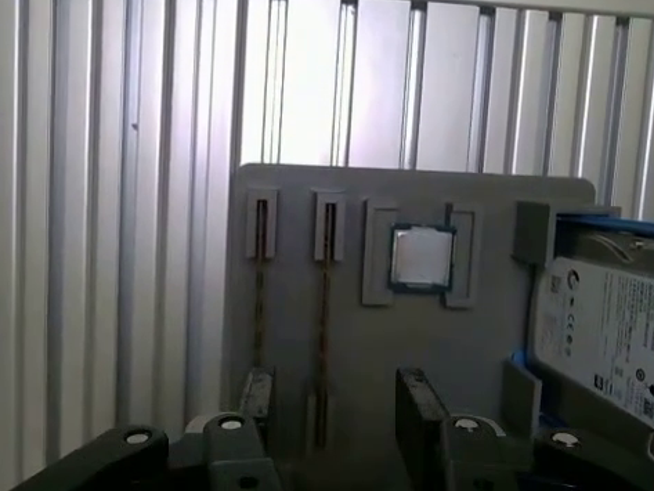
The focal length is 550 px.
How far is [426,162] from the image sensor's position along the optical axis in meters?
0.313

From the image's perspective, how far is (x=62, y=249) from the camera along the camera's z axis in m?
0.302

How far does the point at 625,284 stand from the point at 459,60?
0.150 m

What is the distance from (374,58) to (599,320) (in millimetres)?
177

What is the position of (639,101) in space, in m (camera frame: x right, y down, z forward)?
(0.181, -0.083, 0.322)

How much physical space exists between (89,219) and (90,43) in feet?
0.318

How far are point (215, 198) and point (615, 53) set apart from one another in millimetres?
245

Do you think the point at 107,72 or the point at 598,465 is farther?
the point at 107,72

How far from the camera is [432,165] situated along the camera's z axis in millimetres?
314

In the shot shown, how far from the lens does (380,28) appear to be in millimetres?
303

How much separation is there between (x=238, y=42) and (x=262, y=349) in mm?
172

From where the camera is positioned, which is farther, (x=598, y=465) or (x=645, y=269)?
(x=645, y=269)

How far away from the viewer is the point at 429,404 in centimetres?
13.2

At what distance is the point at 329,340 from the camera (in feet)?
1.023

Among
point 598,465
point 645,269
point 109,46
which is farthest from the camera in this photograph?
point 109,46

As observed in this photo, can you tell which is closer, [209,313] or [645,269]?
[645,269]

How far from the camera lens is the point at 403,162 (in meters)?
0.312

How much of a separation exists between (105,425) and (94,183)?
14.2 centimetres

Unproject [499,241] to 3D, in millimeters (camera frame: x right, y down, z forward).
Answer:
(97, -2, 314)

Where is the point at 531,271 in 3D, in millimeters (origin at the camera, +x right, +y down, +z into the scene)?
(117, 15, 319)

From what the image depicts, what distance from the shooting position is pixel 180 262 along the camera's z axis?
30.8 cm

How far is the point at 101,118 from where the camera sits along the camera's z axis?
0.295 meters

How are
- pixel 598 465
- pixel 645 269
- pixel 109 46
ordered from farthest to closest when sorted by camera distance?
pixel 109 46
pixel 645 269
pixel 598 465
